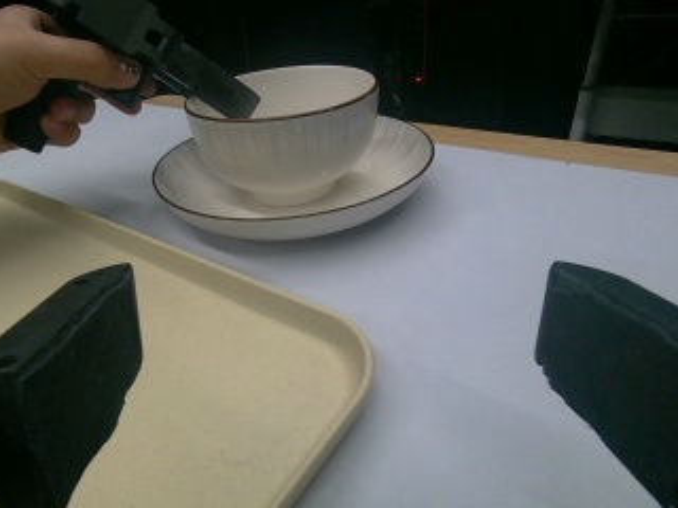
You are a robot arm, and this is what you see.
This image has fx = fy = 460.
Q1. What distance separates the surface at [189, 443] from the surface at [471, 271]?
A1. ~15.4 centimeters

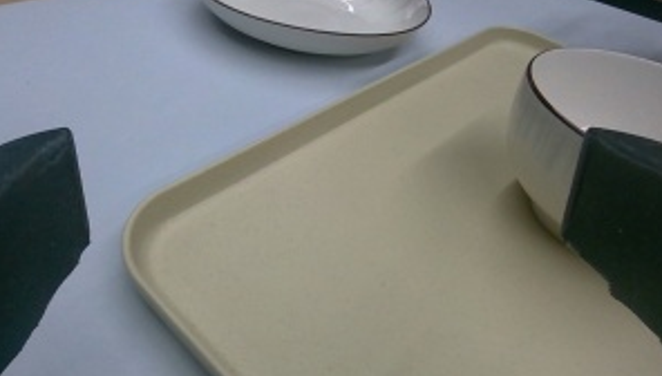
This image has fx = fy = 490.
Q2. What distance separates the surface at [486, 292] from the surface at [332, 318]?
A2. ~6.8 centimeters

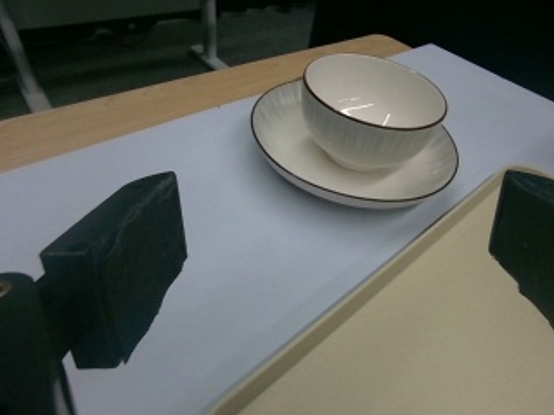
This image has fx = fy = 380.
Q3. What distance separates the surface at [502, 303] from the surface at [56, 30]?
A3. ~206.2 centimeters

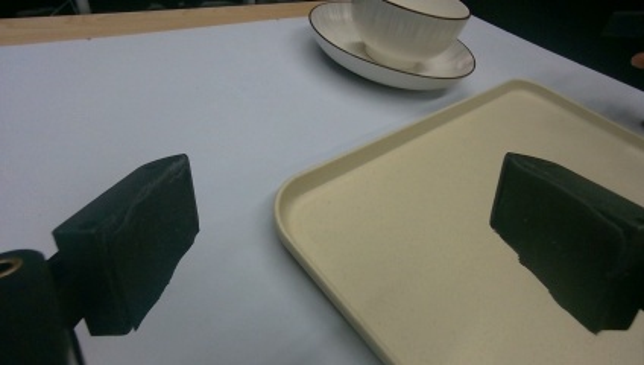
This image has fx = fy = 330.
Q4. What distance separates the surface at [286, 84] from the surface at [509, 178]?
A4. ~24.1 centimeters

